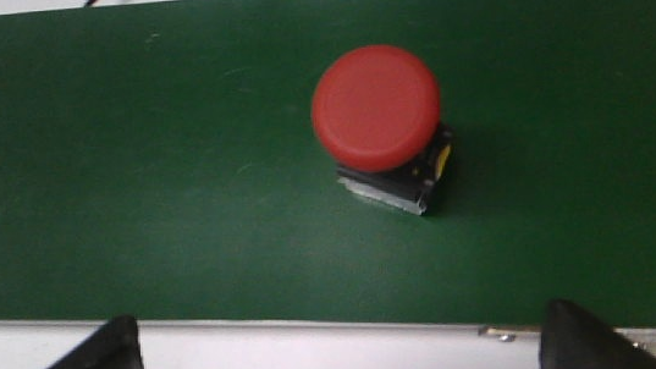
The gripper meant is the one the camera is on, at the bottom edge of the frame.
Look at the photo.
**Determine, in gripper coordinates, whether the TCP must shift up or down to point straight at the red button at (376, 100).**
Up.

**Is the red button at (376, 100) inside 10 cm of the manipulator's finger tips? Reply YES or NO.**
YES.

